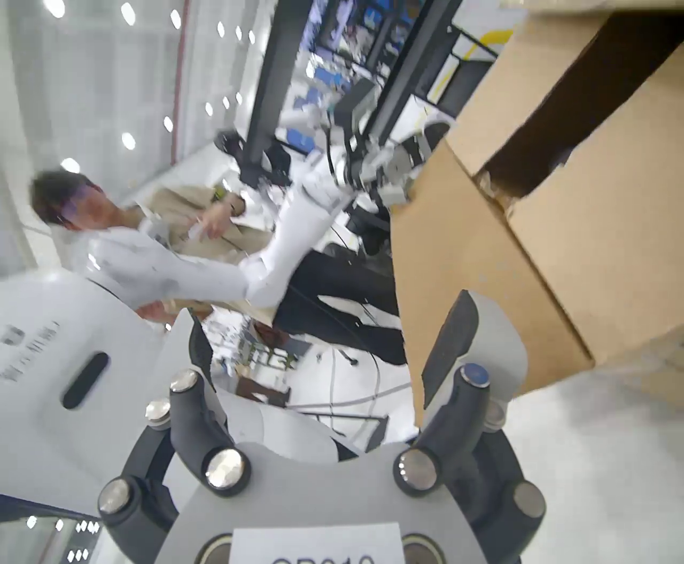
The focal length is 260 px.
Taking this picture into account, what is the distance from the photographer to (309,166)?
52.2 centimetres

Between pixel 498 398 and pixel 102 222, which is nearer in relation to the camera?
pixel 498 398

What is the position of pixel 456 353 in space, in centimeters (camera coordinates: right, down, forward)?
(3.8, 2.3, 8.1)

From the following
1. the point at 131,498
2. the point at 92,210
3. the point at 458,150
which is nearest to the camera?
the point at 131,498

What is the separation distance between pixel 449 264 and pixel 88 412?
409mm

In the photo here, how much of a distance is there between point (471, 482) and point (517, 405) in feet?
0.95

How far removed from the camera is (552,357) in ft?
0.42

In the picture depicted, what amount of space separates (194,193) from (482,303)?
120.0 cm

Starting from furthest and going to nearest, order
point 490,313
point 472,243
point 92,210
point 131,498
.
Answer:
1. point 92,210
2. point 472,243
3. point 490,313
4. point 131,498

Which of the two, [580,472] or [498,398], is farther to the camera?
[580,472]

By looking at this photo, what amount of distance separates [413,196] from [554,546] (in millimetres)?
379

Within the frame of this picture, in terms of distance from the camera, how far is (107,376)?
1.004ft

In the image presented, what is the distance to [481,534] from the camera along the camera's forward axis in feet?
0.20

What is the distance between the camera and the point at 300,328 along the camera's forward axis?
1099 millimetres

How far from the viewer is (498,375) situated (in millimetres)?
76

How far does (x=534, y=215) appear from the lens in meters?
0.16

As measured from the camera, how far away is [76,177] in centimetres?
84.7

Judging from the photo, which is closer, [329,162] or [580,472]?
[580,472]

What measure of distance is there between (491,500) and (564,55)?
27.3 centimetres

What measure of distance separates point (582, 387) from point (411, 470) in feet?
0.98

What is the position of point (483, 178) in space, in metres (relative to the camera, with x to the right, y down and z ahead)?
(0.137, -0.094, 0.230)

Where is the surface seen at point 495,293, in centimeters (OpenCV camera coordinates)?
(10.7, 0.8, 17.0)

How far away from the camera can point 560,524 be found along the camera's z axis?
213mm
